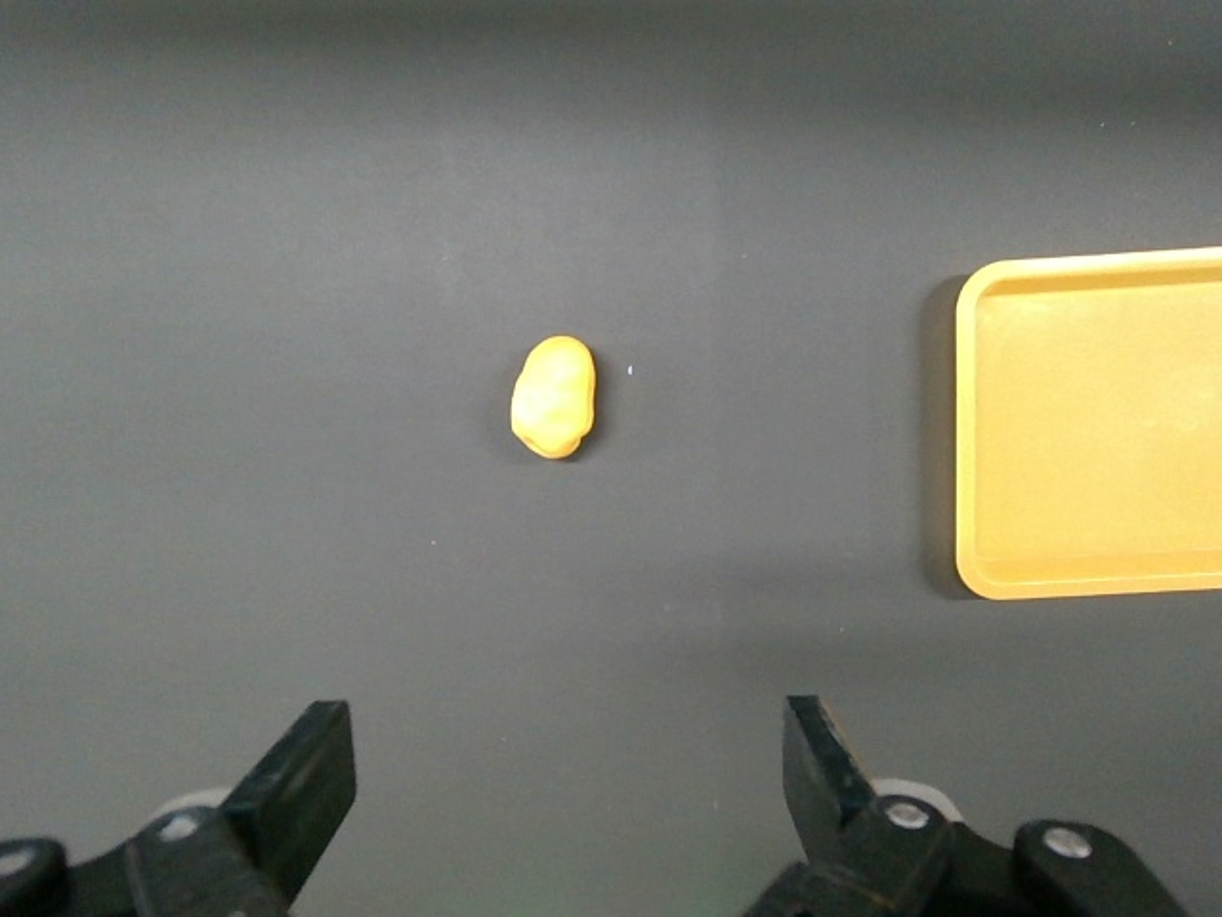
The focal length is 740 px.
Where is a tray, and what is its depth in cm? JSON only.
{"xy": [1089, 421], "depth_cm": 58.3}
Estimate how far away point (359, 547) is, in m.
0.618
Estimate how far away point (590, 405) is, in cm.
56.2
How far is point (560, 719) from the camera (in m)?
0.632
